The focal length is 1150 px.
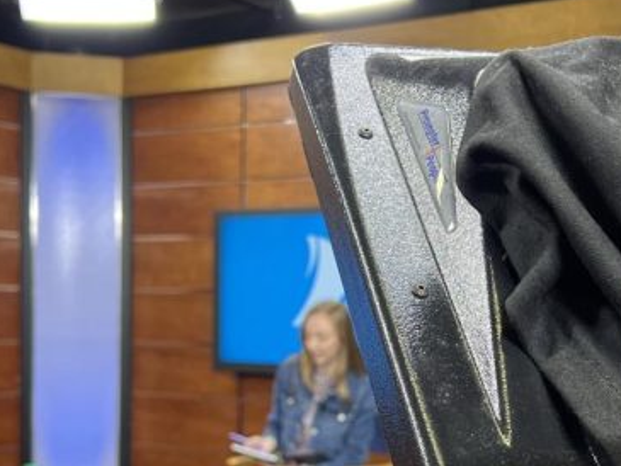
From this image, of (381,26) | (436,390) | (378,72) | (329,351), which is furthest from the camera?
(381,26)

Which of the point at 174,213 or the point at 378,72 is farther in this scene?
the point at 174,213

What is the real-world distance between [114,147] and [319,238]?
1.44 m

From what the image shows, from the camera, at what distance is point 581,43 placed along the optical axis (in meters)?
0.91

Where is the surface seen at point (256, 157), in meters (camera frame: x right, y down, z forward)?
(-0.29, -0.39, 6.14)

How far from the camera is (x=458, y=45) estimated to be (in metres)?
5.56

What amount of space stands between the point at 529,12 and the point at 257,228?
1726 millimetres

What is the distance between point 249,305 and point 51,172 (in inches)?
54.4

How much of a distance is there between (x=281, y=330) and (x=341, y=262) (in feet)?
16.7

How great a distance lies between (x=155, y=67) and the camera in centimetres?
646

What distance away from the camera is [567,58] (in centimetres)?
91

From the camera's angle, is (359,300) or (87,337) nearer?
(359,300)

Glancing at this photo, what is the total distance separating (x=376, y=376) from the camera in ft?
2.65

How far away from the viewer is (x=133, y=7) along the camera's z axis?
5.19 metres

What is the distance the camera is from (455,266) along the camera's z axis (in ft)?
2.81

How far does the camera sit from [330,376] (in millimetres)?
4519

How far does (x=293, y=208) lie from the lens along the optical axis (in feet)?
19.5

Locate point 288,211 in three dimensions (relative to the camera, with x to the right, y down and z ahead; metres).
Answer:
(-0.11, -0.10, 5.93)

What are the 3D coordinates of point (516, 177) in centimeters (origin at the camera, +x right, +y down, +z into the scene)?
(14, -4, 80)

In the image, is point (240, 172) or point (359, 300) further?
point (240, 172)

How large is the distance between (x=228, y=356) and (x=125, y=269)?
0.87 metres

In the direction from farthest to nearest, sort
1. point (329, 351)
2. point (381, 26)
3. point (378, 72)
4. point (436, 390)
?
point (381, 26)
point (329, 351)
point (378, 72)
point (436, 390)

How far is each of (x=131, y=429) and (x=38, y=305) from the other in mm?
866
